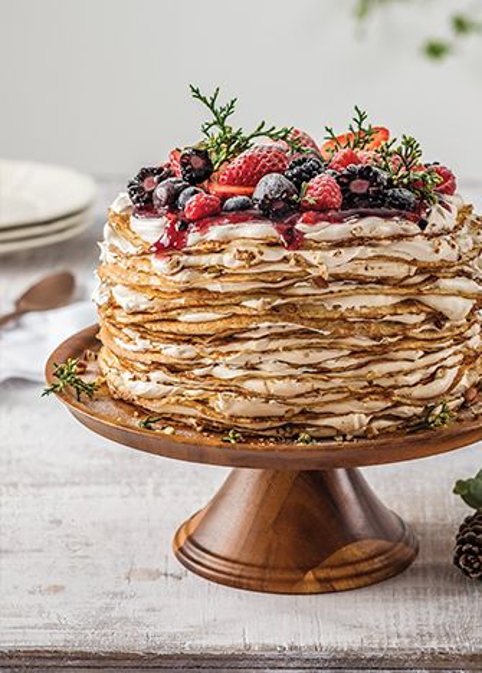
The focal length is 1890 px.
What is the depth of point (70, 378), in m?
1.077
